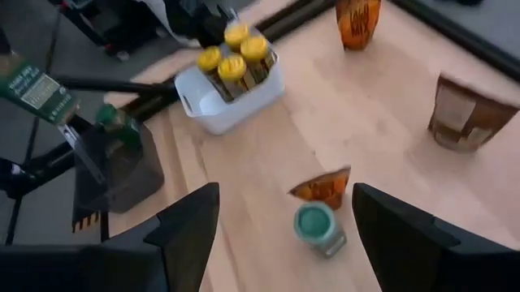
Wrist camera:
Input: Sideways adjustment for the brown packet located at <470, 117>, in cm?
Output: 23.4 right
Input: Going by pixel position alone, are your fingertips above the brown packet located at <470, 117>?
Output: no
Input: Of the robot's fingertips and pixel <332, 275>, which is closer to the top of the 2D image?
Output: the robot's fingertips
